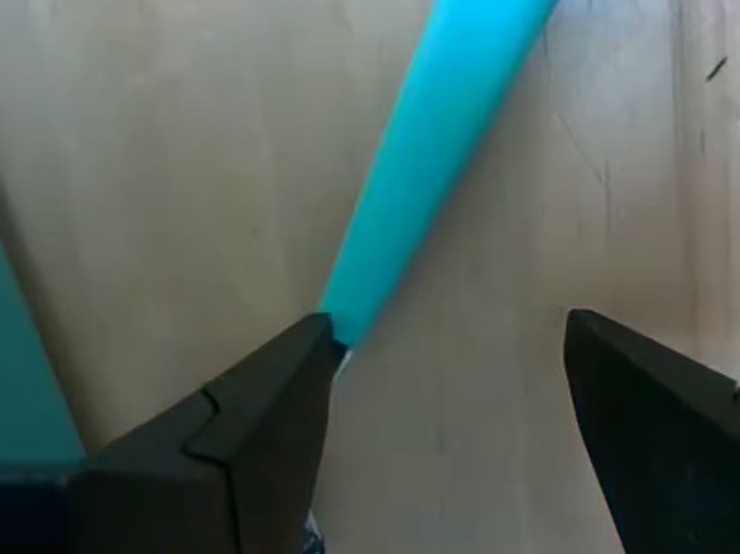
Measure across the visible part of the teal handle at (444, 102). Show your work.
Physical span ≈ 1.5 cm
Edge pixels: (405, 82), (488, 125)
Apparent span = √((488 − 405)² + (125 − 82)²) = 93 px
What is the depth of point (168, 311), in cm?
12.4
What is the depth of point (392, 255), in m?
0.10
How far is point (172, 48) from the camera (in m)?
0.11
